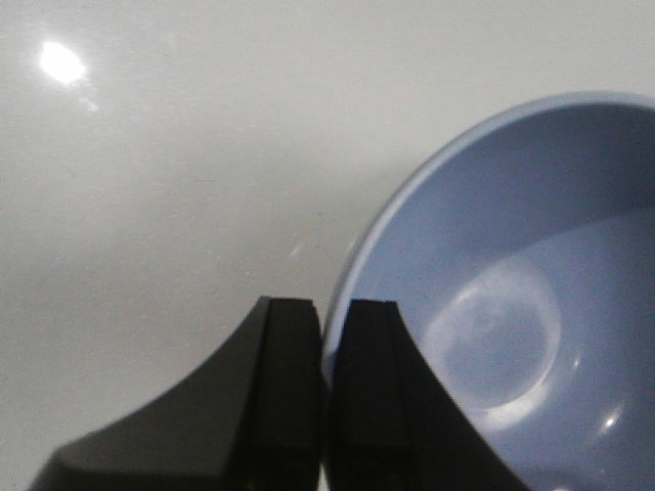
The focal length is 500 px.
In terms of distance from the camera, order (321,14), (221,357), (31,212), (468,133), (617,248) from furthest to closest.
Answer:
1. (321,14)
2. (31,212)
3. (617,248)
4. (468,133)
5. (221,357)

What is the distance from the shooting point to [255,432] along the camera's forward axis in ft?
0.25

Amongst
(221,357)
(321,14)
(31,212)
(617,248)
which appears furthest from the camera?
(321,14)

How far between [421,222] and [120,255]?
0.17 metres

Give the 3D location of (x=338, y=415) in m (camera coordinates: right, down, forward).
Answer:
(0.002, 0.031, 0.081)

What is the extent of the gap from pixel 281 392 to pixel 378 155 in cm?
20.1

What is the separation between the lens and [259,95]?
0.27 meters

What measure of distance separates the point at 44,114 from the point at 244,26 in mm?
109

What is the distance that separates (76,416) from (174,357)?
51 mm

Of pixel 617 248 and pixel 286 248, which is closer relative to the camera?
pixel 617 248

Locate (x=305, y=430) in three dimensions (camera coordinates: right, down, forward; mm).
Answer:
(-3, 31, 76)

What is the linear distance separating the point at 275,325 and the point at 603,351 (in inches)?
4.58

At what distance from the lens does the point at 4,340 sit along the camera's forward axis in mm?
237

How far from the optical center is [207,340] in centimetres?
25.1

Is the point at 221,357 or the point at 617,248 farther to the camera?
the point at 617,248

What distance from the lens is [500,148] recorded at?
0.426ft

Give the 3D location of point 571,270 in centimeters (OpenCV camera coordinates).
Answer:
(7.7, 1.4, 16.1)

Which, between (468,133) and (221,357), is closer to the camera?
(221,357)

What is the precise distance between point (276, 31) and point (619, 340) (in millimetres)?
213

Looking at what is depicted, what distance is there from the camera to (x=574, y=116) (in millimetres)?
124

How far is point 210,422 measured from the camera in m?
0.07

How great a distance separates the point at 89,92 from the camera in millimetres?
253

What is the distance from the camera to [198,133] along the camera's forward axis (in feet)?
0.85
